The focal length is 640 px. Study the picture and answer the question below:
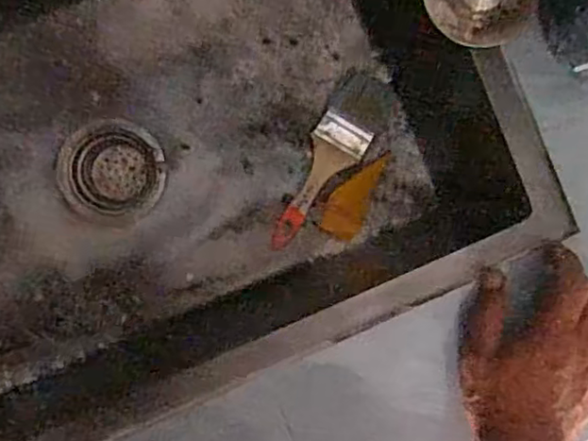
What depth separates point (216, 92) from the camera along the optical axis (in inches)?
26.22

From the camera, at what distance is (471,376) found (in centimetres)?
44.9

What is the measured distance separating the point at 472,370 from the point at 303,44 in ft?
1.247

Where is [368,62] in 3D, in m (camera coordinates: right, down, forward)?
(0.078, -0.163, 0.654)

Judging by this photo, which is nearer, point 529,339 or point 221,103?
point 529,339

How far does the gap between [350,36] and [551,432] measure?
42.2 centimetres

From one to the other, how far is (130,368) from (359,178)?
30.3 centimetres

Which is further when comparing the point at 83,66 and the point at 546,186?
the point at 83,66

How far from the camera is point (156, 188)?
2.194 feet

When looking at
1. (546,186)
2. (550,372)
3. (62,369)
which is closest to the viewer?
(550,372)

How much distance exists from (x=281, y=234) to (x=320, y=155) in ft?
0.299

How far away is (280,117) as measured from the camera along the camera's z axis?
66.5 cm

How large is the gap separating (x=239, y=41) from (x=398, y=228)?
0.840ft

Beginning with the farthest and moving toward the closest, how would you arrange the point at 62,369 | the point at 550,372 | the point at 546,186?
the point at 62,369, the point at 546,186, the point at 550,372

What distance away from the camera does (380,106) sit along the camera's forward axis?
657 mm

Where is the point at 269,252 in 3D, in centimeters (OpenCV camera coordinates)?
(-2.4, 3.3, 65.9)

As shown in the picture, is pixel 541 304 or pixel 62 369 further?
pixel 62 369

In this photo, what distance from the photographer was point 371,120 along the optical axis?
2.159 ft

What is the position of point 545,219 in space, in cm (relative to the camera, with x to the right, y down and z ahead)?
(18.9, -0.1, 46.9)

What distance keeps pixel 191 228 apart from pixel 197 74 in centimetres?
16.0

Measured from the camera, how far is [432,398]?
1.606 feet

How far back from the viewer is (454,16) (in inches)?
17.86

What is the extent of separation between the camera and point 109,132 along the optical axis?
2.173 feet
